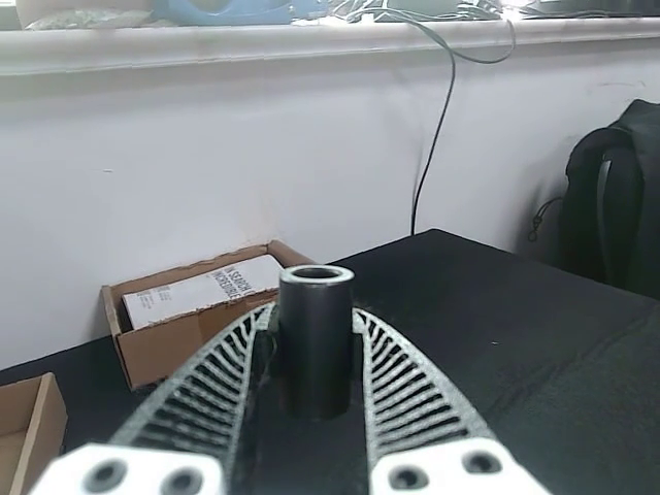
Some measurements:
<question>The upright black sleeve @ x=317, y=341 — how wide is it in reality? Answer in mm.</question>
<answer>20 millimetres.</answer>
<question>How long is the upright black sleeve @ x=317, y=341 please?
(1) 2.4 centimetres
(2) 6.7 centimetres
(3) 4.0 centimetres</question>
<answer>3</answer>
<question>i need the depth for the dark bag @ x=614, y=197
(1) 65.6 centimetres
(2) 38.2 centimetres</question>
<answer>1</answer>
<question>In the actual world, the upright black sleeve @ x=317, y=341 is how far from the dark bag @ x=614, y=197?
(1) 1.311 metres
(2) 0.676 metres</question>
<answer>2</answer>
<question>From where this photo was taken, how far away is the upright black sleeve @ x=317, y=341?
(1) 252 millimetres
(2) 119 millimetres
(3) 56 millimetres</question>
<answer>2</answer>
